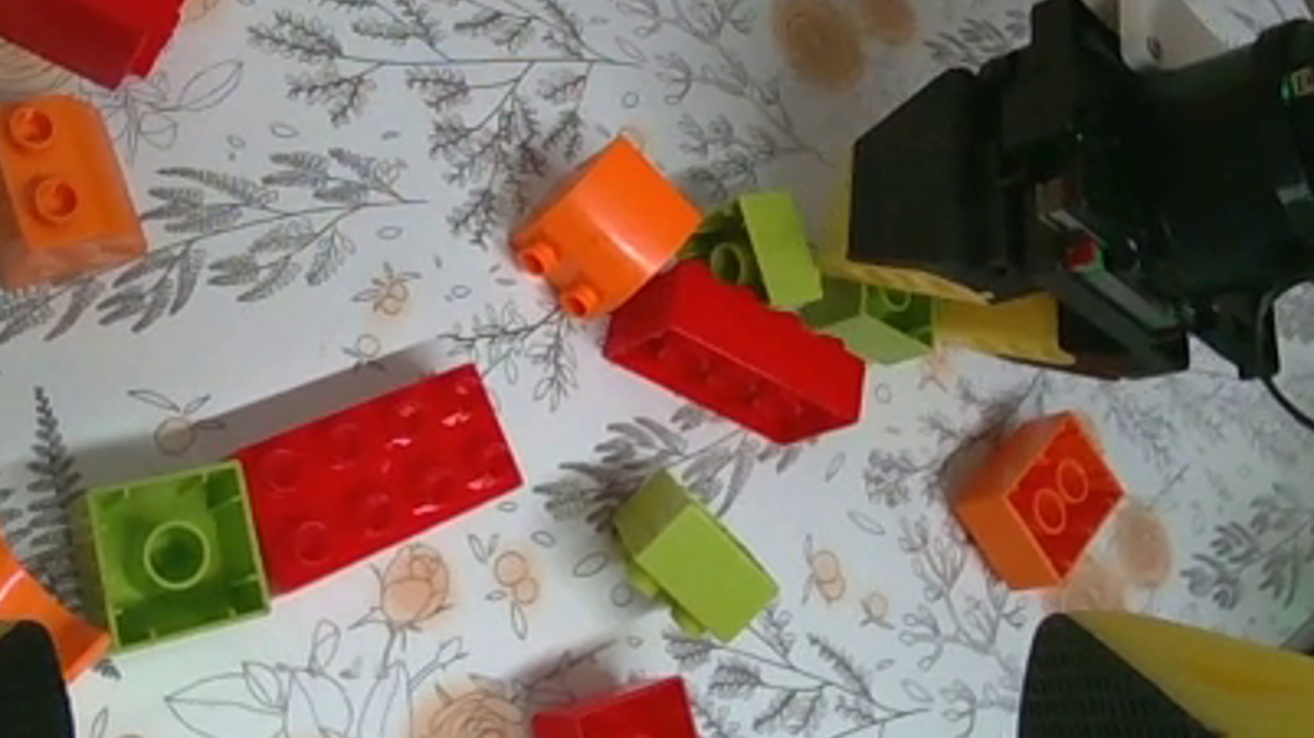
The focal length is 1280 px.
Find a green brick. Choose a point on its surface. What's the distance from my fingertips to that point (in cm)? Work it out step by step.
Where the fingertips would meet: at (543, 676), depth: about 9.4 cm
Green brick: at (168, 549), depth: about 25.4 cm
Ahead = object depth - fingertip depth = 25.4 - 9.4 = 16.0 cm
Right of the fingertips: about -7.2 cm
Down from the fingertips: about 3.3 cm
Total distance = sqrt(ahead^2 + right^2 + down^2) = sqrt(16.0^2 + (-7.2)^2 + 3.3^2) = 17.9 cm
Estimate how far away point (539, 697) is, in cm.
30.2
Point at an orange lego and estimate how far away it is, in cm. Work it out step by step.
Position in the image: (37, 159)
Edge pixels: (23, 103), (76, 272)
Size in the image = sqrt((76 - 23)^2 + (272 - 103)^2) = 177 px
Real size: about 3.7 cm
Distance from the camera = focal length * real size / size in the image = 1280 * 3.7 / 177 = 26.8 cm
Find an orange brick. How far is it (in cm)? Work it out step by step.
Position in the image: (1037, 503)
Edge pixels: (996, 453), (1087, 543)
Size in the image = sqrt((1087 - 996)^2 + (543 - 453)^2) = 128 px
Real size: about 3.7 cm
Distance from the camera = focal length * real size / size in the image = 1280 * 3.7 / 128 = 37.0 cm
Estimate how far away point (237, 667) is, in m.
0.27
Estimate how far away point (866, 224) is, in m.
0.34
